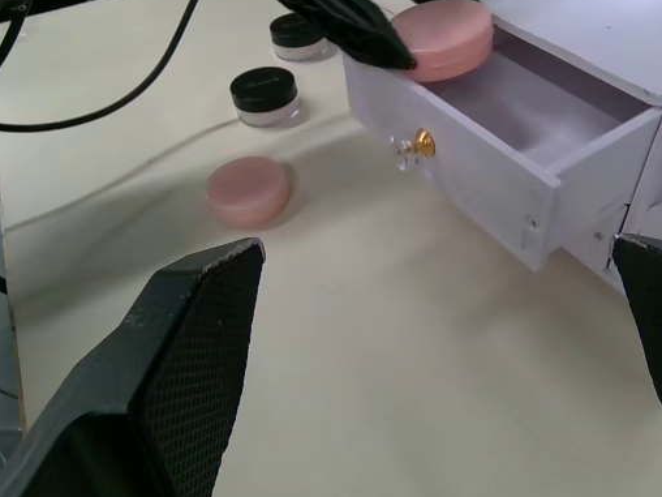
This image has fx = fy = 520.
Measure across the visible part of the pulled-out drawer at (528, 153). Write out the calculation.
Physical size ≈ 13.6 cm
Edge pixels: (373, 69), (625, 205)
Apparent size = √((625 − 373)² + (205 − 69)²) = 286 px
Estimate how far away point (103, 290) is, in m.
0.31
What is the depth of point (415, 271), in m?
0.31
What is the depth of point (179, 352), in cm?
6.3
